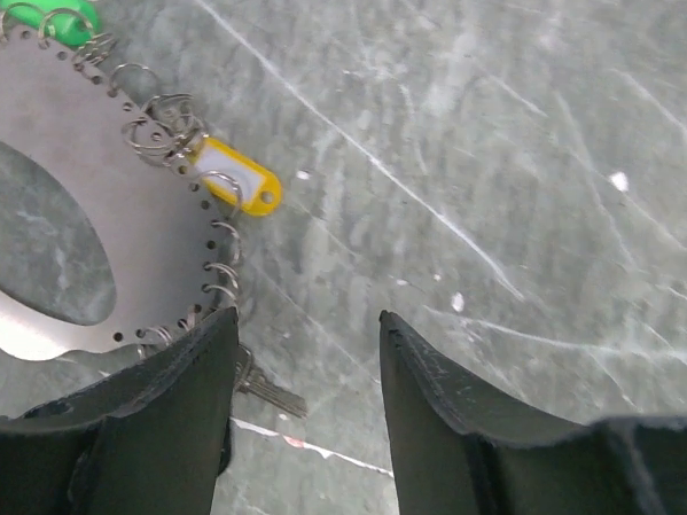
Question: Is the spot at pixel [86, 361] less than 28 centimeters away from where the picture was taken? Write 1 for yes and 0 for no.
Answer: 1

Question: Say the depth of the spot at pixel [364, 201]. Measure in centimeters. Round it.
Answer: 24 centimeters

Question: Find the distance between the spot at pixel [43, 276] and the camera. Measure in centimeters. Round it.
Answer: 21 centimeters

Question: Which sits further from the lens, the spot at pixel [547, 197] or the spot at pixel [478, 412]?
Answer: the spot at pixel [547, 197]

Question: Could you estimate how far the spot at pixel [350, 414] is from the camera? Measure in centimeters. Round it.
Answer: 22 centimeters

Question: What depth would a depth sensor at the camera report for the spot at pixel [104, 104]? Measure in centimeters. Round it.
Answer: 22 centimeters

